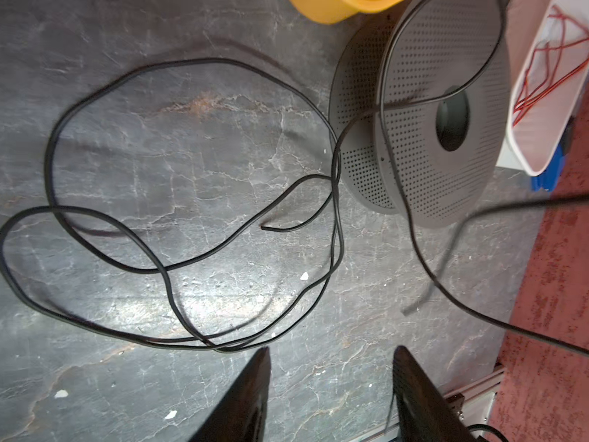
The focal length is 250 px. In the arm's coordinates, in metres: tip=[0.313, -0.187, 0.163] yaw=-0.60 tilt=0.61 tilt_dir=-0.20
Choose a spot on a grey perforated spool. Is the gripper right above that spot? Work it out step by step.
Grey perforated spool: pixel (448, 39)
Where the gripper would land: (235, 245)
Gap right in the image ≈ 0.164 m
Gap up in the image ≈ 0.158 m
Image right, in the arm's axes = (cos(yaw), sin(yaw)) = (cos(-0.60), sin(-0.60)) = (0.825, -0.565)
Image up, in the arm's axes = (-sin(yaw), cos(yaw)) = (0.565, 0.825)
Move = gap right × image right + gap up × image up = 0.164 × (0.825, -0.565) + 0.158 × (0.565, 0.825) = (0.225, 0.038) m
Target = tip + move = (0.313, -0.187) + (0.225, 0.038) = (0.538, -0.149) m
Distance to move = √(0.225² + 0.038²) = 0.228 m
Lined up (within 0.02 m)? 0.228 ≥ 0.02, so no
